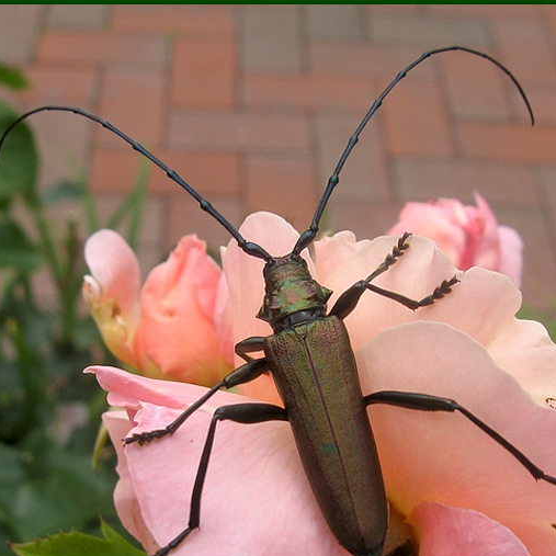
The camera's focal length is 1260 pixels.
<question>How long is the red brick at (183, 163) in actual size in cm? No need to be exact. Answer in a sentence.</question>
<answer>It measures roughly 19 cm.</answer>
